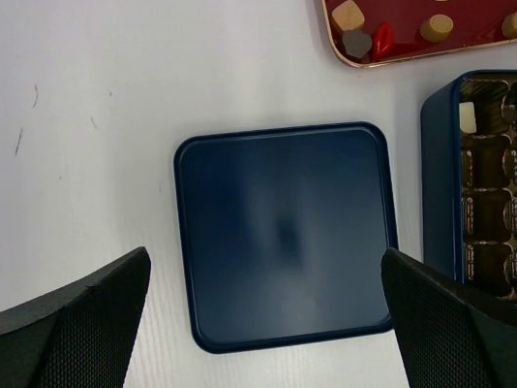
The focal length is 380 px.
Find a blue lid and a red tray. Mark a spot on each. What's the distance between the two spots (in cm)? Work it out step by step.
Blue lid: at (287, 217), depth ≈ 33.6 cm
Red tray: at (478, 4), depth ≈ 34.5 cm
Difference in the image plane ≈ 26.4 cm
Depth difference = 34.5 - 33.6 = 0.9 cm
Distance = sqrt(difference in the image plane^2 + depth difference^2) = sqrt(26.4^2 + 0.9^2) = 26.4 cm
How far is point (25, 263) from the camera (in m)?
0.321
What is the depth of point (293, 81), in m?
0.336
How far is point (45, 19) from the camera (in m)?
0.322
